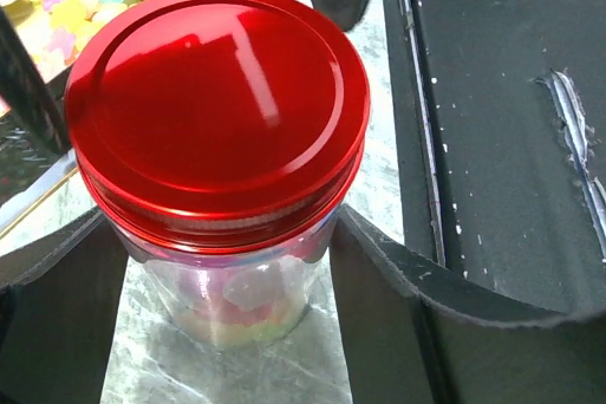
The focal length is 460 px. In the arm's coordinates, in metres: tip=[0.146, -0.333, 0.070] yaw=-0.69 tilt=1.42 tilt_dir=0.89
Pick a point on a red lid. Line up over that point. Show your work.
Red lid: at (219, 99)
Spot straight below the gripper: (231, 211)
Gap right in the picture ≈ 0.004 m
Gap up in the picture ≈ -0.005 m (measured in the arm's xy plane; from this camera angle, the point appears above the landing spot)
Picture right, in the arm's axes = (cos(yaw), sin(yaw)) = (cos(-0.69), sin(-0.69)) = (0.771, -0.637)
Picture up, in the arm's axes = (-sin(yaw), cos(yaw)) = (0.637, 0.771)
Move = gap right × picture right + gap up × picture up = 0.004 × (0.771, -0.637) + (-0.005) × (0.637, 0.771) = (0.000, -0.006) m
Target = tip + move = (0.146, -0.333) + (0.000, -0.006) = (0.146, -0.339) m
Distance to move = √(0.000² + (-0.006)²) = 0.006 m
Already lined up (within 0.02 m)? 0.006 < 0.02, so yes
